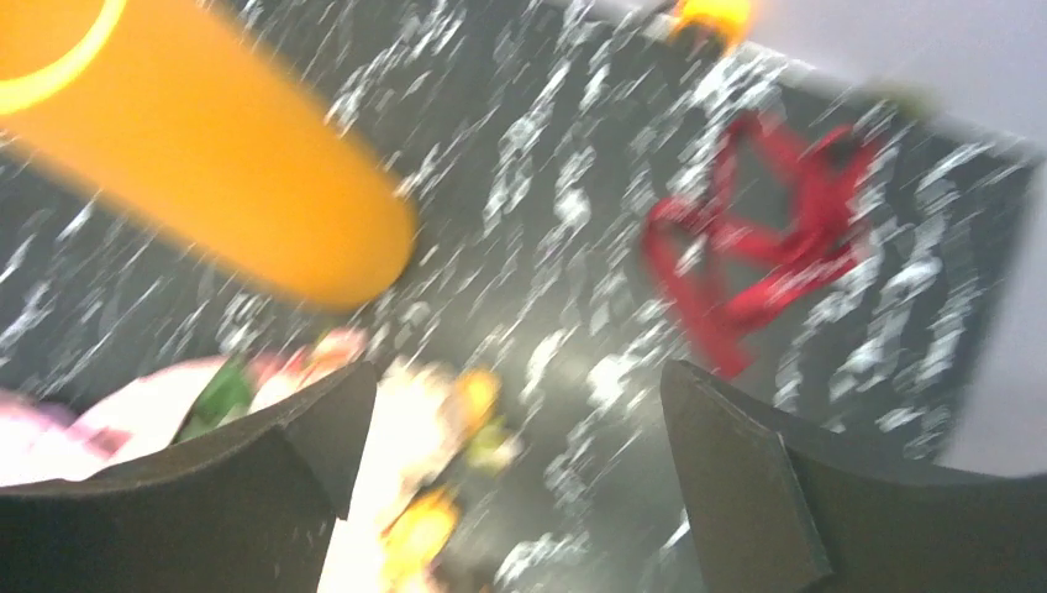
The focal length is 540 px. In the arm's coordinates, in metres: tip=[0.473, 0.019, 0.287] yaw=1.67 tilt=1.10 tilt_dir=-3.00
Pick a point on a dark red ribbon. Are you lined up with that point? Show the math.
Dark red ribbon: at (809, 253)
Going straight down, the gripper lands at: (537, 404)
Gap right in the picture ~ 0.212 m
Gap up in the picture ~ 0.111 m
Picture right, in the arm's axes = (cos(yaw), sin(yaw)) = (cos(1.67), sin(1.67)) = (-0.099, 0.995)
Picture up, in the arm's axes = (-sin(yaw), cos(yaw)) = (-0.995, -0.099)
Move = gap right * picture right + gap up * picture up = 0.212 * (-0.099, 0.995) + 0.111 * (-0.995, -0.099) = (-0.131, 0.200) m
New position = tip + move = (0.473, 0.019) + (-0.131, 0.200) = (0.342, 0.219) m
Distance to move = sqrt((-0.131)**2 + 0.200**2) = 0.239 m
Lined up (within 0.02 m)? 0.239 >= 0.02, so no
